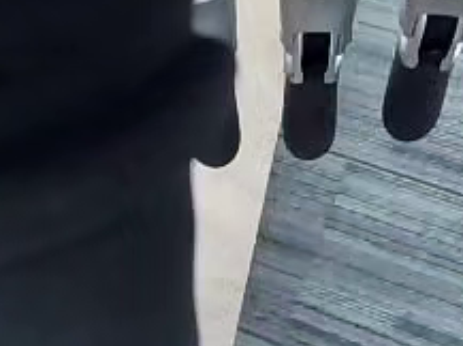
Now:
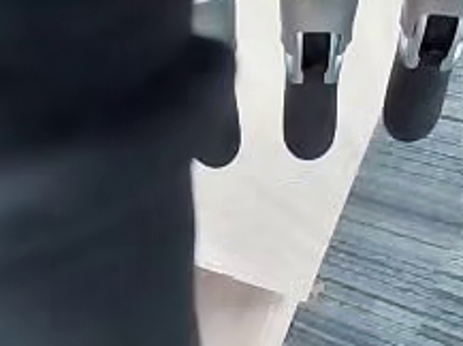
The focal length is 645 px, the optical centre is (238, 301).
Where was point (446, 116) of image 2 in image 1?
hidden
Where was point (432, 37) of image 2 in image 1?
on the gripper
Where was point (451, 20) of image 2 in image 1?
on the gripper
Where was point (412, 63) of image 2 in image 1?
on the gripper
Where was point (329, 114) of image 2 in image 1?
on the gripper
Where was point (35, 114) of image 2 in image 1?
on the gripper
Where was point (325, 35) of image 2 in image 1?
on the gripper
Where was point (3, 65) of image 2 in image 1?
on the gripper
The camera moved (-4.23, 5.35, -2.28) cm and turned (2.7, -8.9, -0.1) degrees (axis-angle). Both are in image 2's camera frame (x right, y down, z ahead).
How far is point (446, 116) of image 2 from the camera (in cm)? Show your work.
Match in image 1: hidden, so can't triangulate
Estimated depth ≈ 60.1 cm
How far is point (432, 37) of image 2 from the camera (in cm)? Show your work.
Match in image 1: it moves with the camera, so can't triangulate
Estimated depth ≈ 15.9 cm
